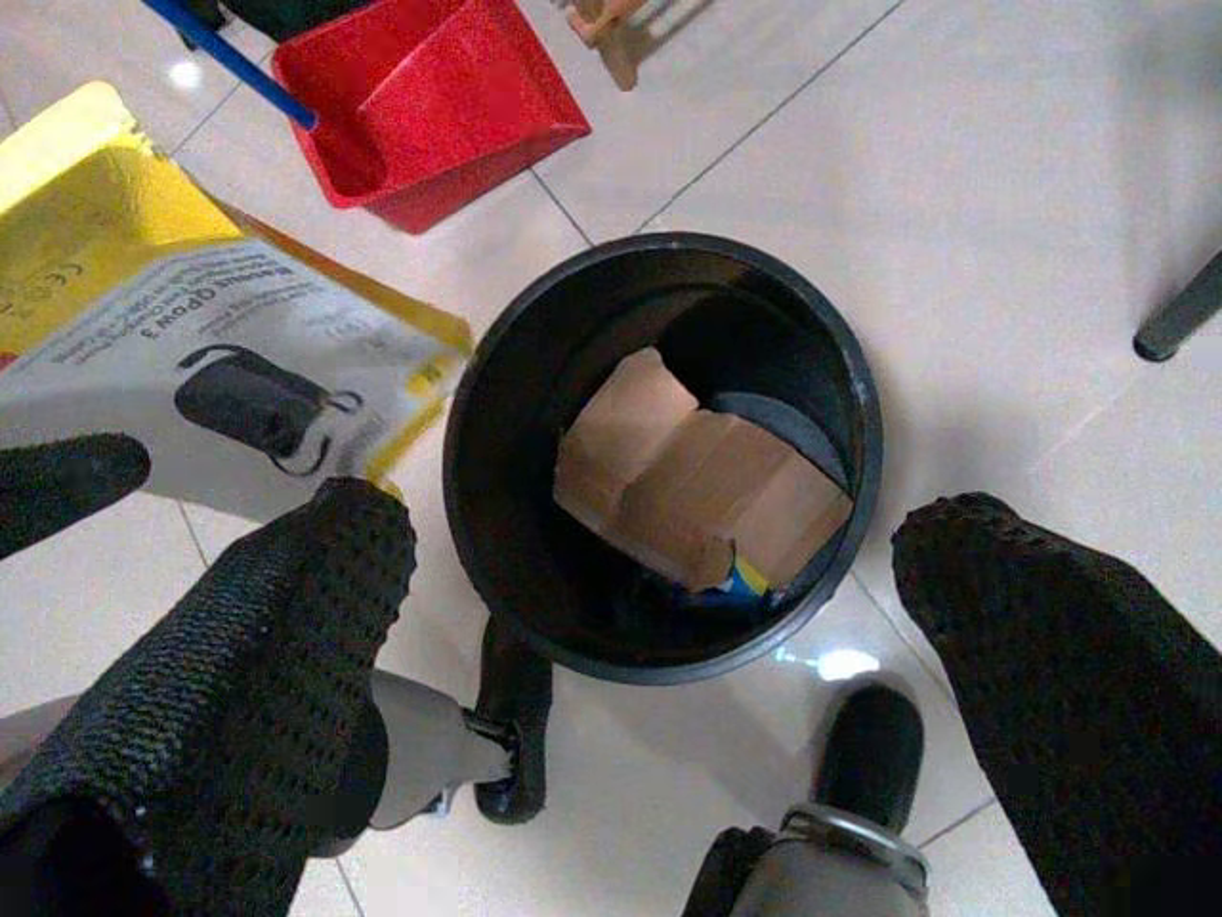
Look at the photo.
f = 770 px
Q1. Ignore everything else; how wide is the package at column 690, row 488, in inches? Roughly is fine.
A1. I'd estimate 5 inches.

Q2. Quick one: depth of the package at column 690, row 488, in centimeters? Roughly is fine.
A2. Approximately 59 centimeters.

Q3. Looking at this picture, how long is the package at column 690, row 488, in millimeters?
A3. around 204 millimeters

